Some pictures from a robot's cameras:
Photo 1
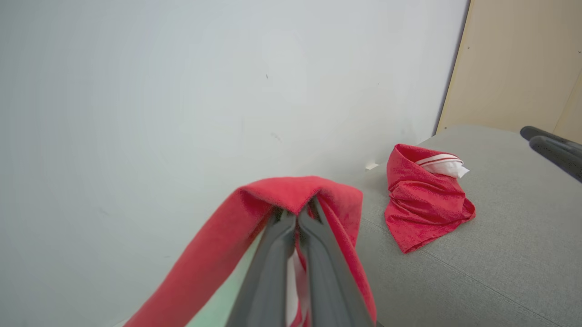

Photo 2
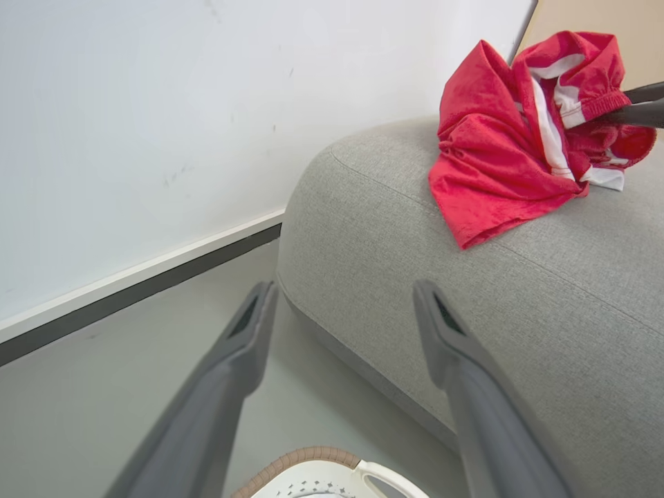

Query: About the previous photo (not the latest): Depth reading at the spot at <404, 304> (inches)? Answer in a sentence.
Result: I'd say 16.9 in.
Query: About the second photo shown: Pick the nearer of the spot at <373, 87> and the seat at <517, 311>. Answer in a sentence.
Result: The seat at <517, 311> is nearer.
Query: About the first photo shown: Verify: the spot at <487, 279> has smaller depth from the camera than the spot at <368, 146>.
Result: yes
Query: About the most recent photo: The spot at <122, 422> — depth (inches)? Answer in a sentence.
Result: It's 16.6 in away.
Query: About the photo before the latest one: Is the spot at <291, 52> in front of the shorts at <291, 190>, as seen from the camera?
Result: no
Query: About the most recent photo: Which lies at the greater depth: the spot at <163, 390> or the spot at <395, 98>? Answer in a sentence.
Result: The spot at <395, 98> is further.
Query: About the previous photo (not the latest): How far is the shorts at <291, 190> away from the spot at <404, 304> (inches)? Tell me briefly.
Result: Looks like 18.9 in.
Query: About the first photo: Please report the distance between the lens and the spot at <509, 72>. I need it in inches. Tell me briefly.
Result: 43.7 in from the camera.
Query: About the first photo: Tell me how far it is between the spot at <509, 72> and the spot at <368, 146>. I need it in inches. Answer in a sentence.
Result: I'd say 35.5 in.
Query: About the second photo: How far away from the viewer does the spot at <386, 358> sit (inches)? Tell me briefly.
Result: 16.0 in or so.
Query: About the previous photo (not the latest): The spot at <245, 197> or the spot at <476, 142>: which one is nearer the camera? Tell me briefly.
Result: The spot at <245, 197>, I think.
